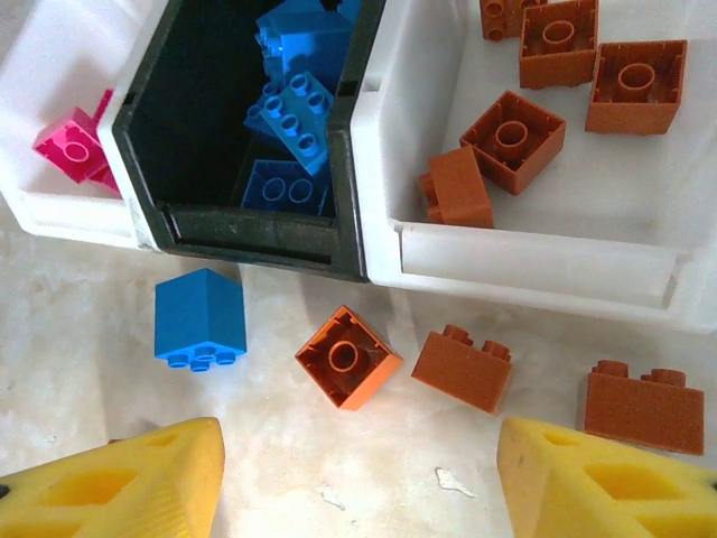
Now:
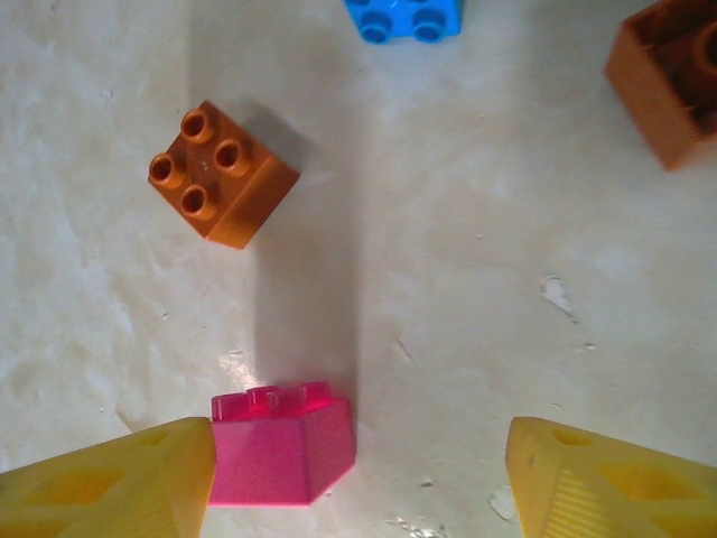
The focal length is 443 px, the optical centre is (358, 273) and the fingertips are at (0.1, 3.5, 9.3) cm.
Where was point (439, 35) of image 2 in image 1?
[235, 356]
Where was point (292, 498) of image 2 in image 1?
out of view
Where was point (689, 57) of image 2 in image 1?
[329, 364]
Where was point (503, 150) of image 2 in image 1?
[283, 415]
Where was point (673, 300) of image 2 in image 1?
[385, 480]
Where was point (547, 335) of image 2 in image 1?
[331, 523]
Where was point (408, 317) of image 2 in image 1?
out of view
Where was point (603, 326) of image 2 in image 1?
[356, 508]
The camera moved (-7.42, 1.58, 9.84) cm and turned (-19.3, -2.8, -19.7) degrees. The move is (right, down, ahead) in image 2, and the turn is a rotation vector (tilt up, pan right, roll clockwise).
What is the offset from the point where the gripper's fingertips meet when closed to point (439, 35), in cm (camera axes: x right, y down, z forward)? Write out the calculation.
In image 1: (235, 356)
Lens distortion: small
With the camera's turn undone = (235, 356) rotated by (19.3, 2.8, 19.7) degrees = (262, 165)
Disparity in x = 262 - 439 = -177 px
Pixels from centre = 262 - 358 = -96 px
Depth = (focal length * move right - pixels from centre * move ahead) / disparity = (443 * (-7.42) - (-96) * 9.84) / (-177) = (-3287.06 - (-944.64)) / (-177) = -2342.42 / (-177) = 13.2 cm
Right of the camera = (x - centre x) * depth / focal length = (439 - 358) * 13.2 / 443 = 2.4 cm
Down from the camera = (y - centre y) * depth / focal length = (35 - 273) * 13.2 / 443 = -7.1 cm
From the fingertips = (right, down, depth) - fingertips = (2.4, -7.1, 13.2) - (0.1, 3.5, 9.3) = (2.3, -10.6, 3.9) cm
Would the fingertips close on that exact spot? no
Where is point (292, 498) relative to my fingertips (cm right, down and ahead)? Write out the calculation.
In image 1: out of view, so can't triangulate
Depth by eye: about 9.6 cm
Right of the camera = (x - centre x) * depth / focal length = (292 - 358) * 9.6 / 443 = -1.4 cm
Down from the camera = (y - centre y) * depth / focal length = (498 - 273) * 9.6 / 443 = 4.9 cm
From the fingertips = (right, down, depth) - fingertips = (-1.4, 4.9, 9.6) - (0.1, 3.5, 9.3) = (-1.5, 1.4, 0.3) cm
Would the fingertips close on that exact spot? maybe
